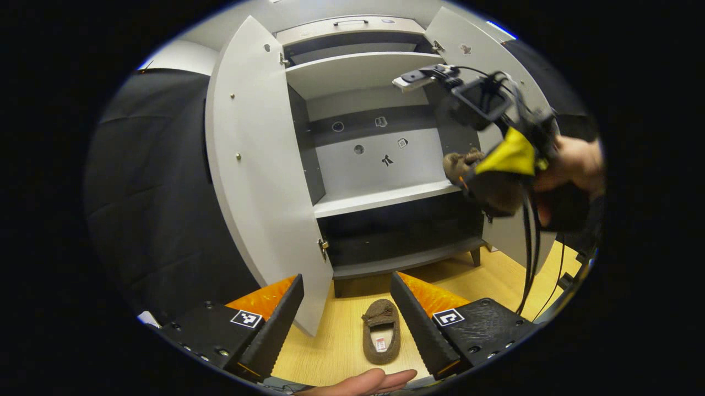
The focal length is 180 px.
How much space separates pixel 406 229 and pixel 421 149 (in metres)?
0.367

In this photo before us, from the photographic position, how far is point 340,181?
67.1 centimetres

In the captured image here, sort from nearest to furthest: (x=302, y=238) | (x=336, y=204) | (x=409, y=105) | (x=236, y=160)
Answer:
(x=236, y=160)
(x=302, y=238)
(x=336, y=204)
(x=409, y=105)

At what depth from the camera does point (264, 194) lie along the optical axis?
235 millimetres

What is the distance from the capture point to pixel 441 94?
1.597 ft

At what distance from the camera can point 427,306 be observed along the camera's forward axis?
0.275ft

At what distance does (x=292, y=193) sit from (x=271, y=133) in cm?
14.2

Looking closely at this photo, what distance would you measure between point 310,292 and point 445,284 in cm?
41.4

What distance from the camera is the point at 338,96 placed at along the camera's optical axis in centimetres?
61.8

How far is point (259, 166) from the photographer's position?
23.0 cm

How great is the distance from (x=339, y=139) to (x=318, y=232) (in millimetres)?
415

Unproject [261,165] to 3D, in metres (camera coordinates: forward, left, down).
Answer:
(0.237, 0.138, -0.061)

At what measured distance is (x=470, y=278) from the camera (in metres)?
0.425

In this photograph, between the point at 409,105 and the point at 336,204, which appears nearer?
the point at 336,204

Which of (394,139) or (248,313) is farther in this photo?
(394,139)

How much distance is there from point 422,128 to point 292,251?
68.3 centimetres

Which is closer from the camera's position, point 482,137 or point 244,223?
point 244,223

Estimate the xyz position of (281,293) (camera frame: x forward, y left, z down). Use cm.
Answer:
(10.4, 5.2, 7.7)

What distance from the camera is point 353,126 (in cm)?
63.8

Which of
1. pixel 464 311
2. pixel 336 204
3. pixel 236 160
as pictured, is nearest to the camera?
pixel 464 311

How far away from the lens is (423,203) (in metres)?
0.655

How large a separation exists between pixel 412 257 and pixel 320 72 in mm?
723

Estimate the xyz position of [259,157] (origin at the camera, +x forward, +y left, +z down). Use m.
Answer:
(0.233, 0.141, -0.074)
